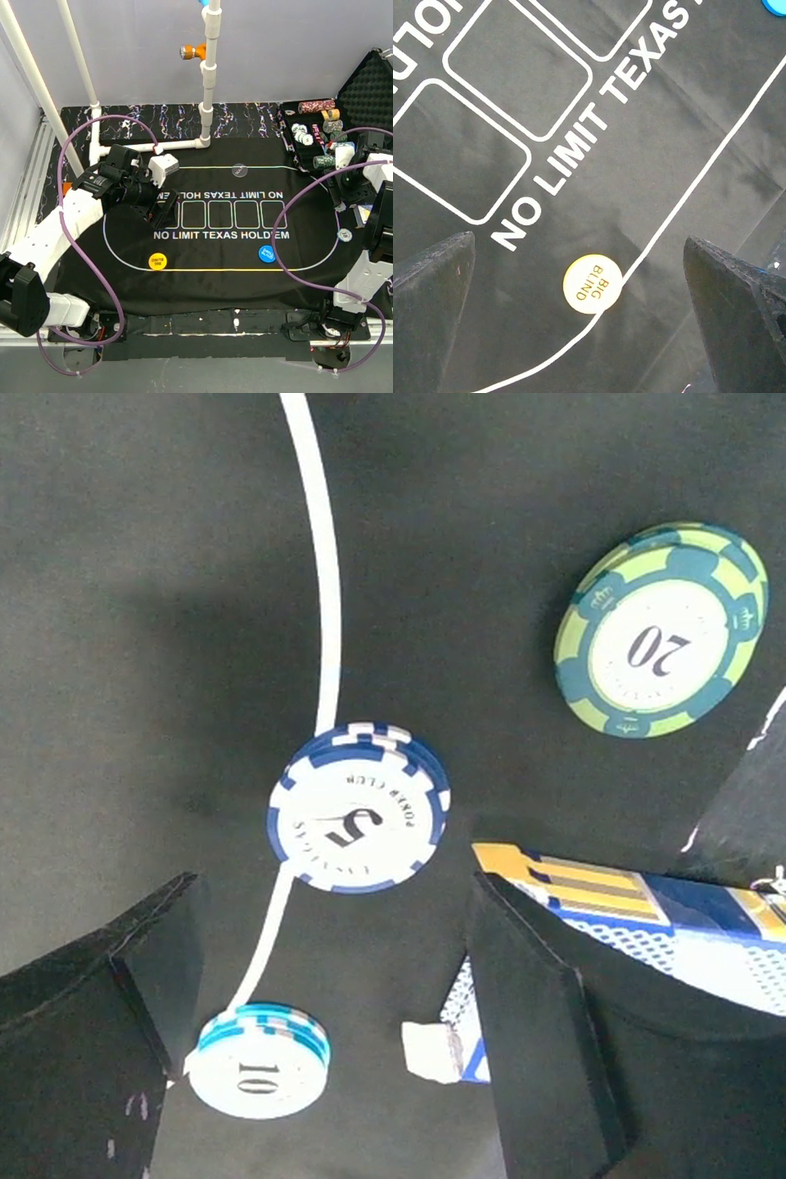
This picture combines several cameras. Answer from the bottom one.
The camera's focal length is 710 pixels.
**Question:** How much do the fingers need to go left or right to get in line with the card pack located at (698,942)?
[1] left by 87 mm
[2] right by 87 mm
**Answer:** [2]

